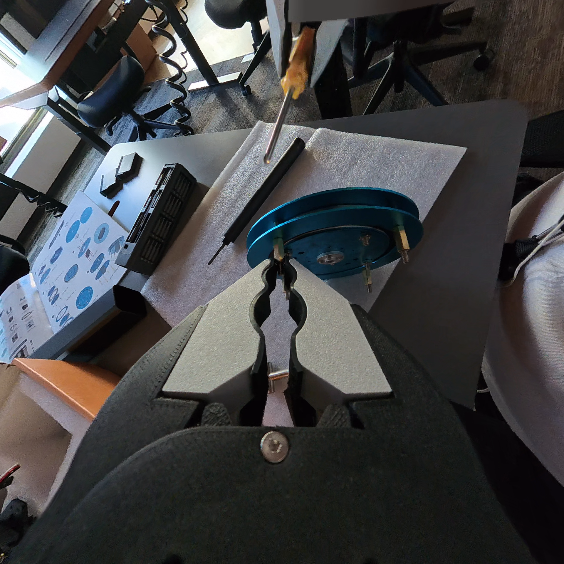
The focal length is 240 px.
Prompt: How far off is the black pen-shaped driver seen at <262, 195> from whoever took this picture?
[1] 41.3 centimeters [2] 29.1 centimeters
Response: 2

Prompt: depth from camera for the surface at <230, 107>
[1] 172.3 centimeters [2] 100.4 centimeters [3] 295.6 centimeters [4] 58.6 centimeters
Response: 1

Prompt: Nearer to camera: the grey foam mat seen at <381, 164>, or the black bit case seen at <158, 226>?
[1] the black bit case [2] the grey foam mat
Response: 2

